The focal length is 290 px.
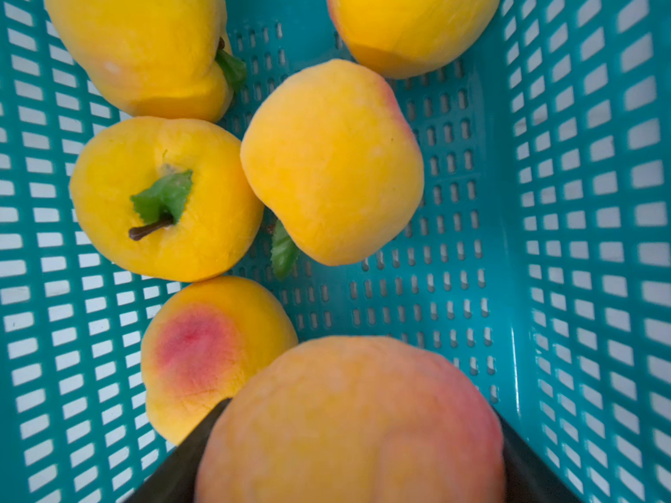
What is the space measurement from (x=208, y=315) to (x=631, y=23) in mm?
179

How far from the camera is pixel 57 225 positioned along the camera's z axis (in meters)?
0.15

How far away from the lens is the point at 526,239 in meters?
0.14

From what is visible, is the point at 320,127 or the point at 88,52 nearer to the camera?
the point at 320,127

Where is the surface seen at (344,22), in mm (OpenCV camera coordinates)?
(4, -87, 118)

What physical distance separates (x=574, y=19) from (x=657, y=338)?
10.2 cm

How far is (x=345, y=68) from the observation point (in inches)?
4.35

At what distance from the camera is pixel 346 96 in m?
0.10

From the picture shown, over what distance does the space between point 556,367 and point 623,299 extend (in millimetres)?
51

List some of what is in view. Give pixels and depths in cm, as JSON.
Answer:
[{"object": "peach", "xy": [349, 415], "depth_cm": 6.1}]

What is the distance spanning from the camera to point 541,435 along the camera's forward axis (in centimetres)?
14.4

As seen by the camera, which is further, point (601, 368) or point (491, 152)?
point (491, 152)

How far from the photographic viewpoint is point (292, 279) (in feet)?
0.61

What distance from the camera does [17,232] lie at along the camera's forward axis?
138 millimetres

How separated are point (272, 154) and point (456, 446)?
0.10 meters

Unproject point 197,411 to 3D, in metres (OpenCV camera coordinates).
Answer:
(-0.058, 0.063, 0.128)

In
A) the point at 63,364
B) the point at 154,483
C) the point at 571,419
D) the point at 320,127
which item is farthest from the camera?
the point at 63,364

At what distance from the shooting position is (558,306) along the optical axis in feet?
0.41
